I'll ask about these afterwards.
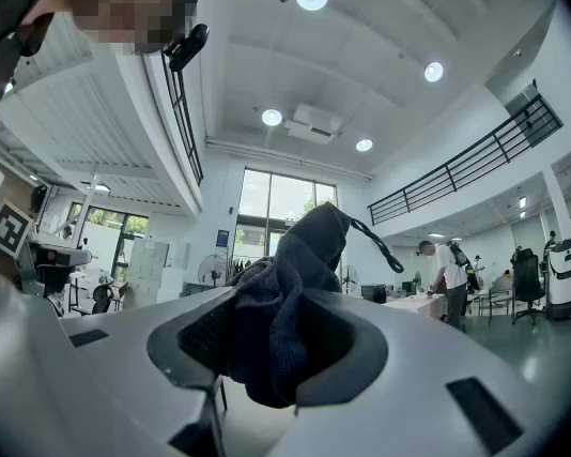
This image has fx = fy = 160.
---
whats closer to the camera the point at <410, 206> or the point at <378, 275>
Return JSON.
{"answer": "point at <410, 206>"}
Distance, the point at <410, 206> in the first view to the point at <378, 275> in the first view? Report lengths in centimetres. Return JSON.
{"answer_cm": 265}
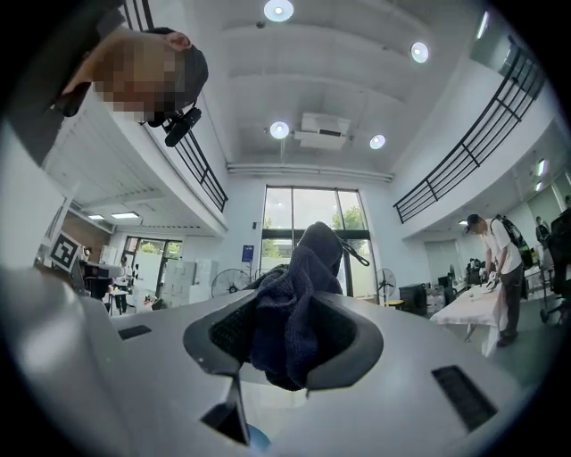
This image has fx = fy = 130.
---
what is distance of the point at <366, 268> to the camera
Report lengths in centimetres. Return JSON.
{"answer_cm": 366}
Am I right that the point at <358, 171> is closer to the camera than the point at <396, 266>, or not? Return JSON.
{"answer": false}
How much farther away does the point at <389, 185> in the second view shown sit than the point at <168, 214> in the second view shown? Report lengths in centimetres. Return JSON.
{"answer_cm": 176}
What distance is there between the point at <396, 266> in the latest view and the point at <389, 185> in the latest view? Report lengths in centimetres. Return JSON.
{"answer_cm": 321}
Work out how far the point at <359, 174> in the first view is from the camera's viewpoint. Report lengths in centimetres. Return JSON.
{"answer_cm": 575}
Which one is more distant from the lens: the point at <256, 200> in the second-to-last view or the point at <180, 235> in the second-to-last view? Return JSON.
{"answer": "point at <256, 200> in the second-to-last view"}
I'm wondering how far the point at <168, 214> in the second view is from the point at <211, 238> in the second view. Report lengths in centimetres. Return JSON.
{"answer_cm": 134}
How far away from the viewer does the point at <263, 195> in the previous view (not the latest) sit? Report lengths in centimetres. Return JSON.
{"answer_cm": 504}
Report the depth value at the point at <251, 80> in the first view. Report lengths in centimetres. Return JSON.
{"answer_cm": 330}
